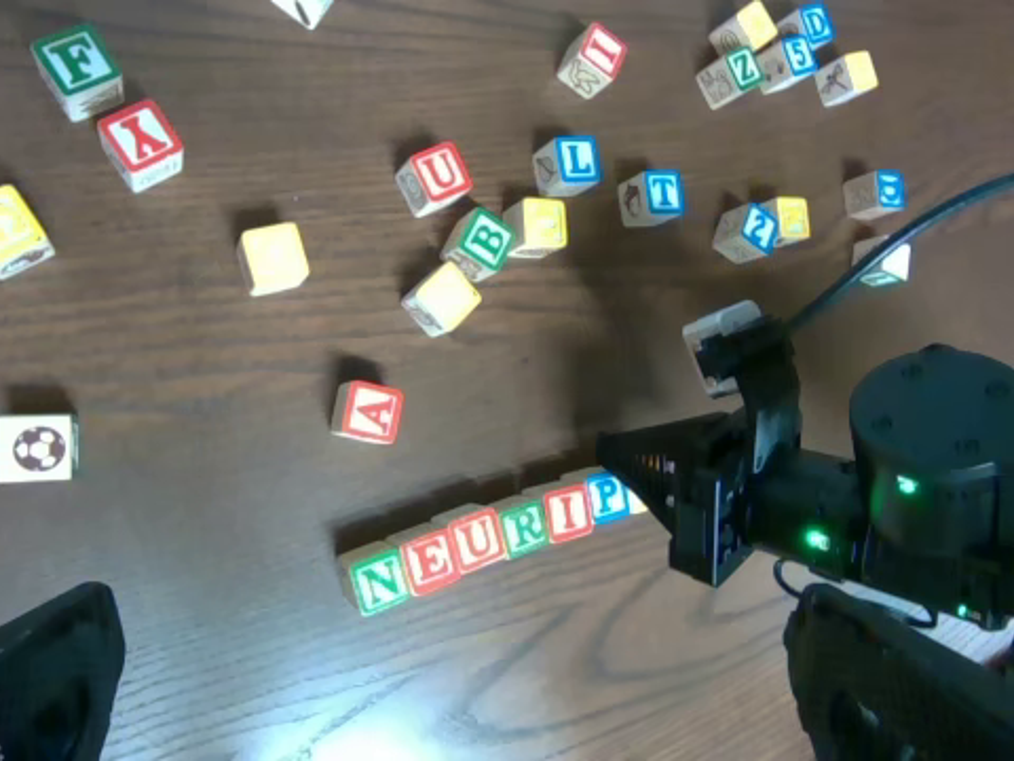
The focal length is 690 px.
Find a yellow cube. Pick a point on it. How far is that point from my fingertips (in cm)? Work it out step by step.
Where the fingertips would meet: at (442, 624), depth: about 9.5 cm
Yellow cube: at (271, 256), depth: about 36.2 cm
Forward = object depth - fingertip depth = 36.2 - 9.5 = 26.7 cm
Right of the fingertips: about -9.3 cm
Down from the fingertips: about -10.0 cm
Distance = sqrt(forward^2 + right^2 + down^2) = sqrt(26.7^2 + (-9.3)^2 + (-10.0)^2) = 30.0 cm
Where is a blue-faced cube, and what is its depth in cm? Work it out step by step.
Position in the image: (567, 170)
Edge pixels: (535, 165), (601, 165)
Apparent size = 601 - 535 = 66 px
Actual size: about 4.2 cm
Depth = focal length * actual size / apparent size = 690 * 4.2 / 66 = 43.9 cm
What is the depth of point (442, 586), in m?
0.386
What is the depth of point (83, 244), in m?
0.357
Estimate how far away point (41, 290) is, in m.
0.348
